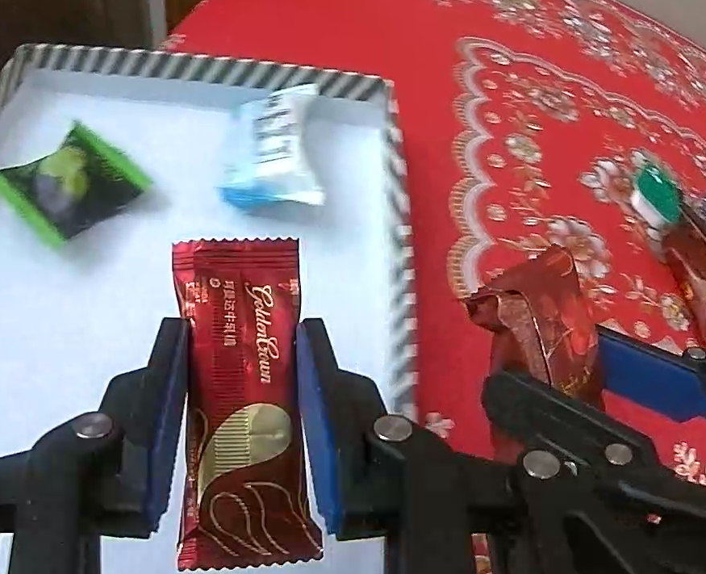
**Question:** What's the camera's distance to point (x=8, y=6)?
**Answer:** Around 0.339 m.

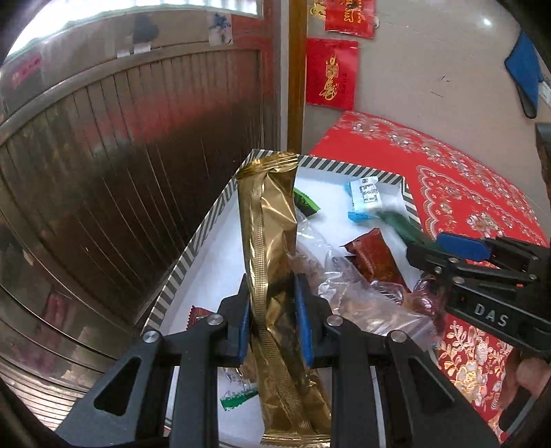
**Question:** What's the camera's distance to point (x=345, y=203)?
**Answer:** Around 0.264 m.

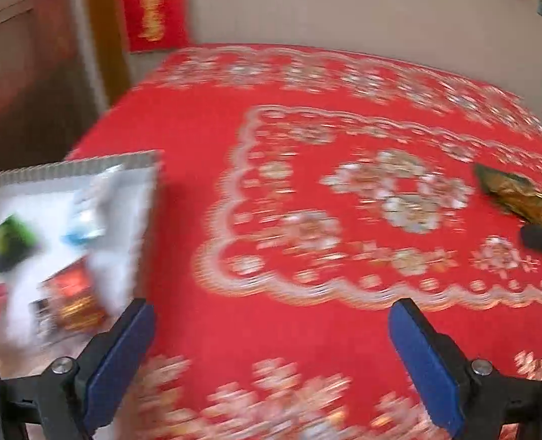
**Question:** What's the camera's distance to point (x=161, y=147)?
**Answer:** Around 0.332 m.

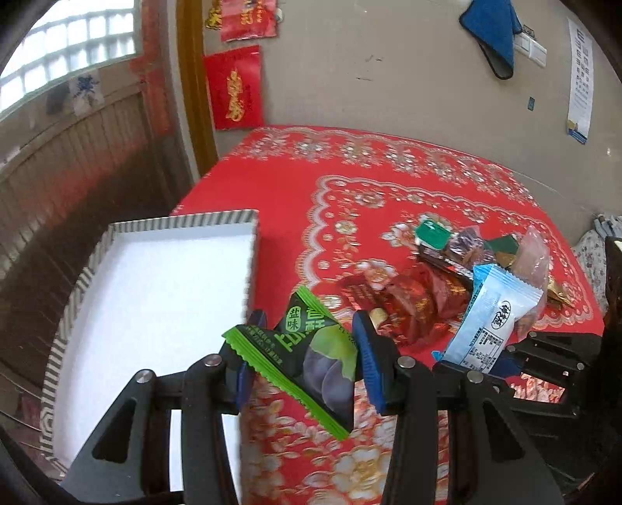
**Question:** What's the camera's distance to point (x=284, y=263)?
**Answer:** Around 0.263 m.

